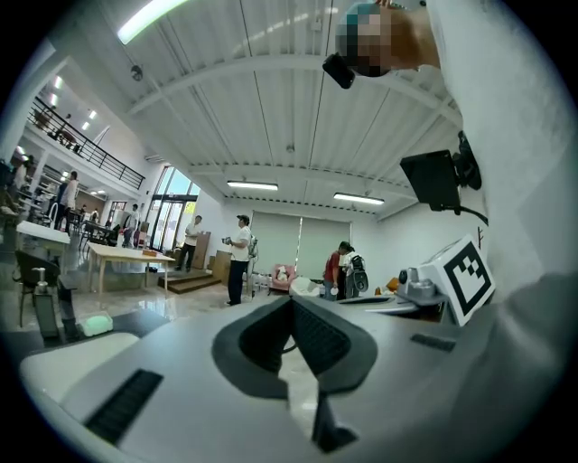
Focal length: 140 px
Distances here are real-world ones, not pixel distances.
point [218, 296] ↔ point [212, 222] distance: 2.53 m
sensor-to-point [212, 222] distance: 4.25 m
closer one (point [218, 296], point [329, 213]): point [218, 296]
point [171, 294] compared to point [310, 245], nearer: point [171, 294]
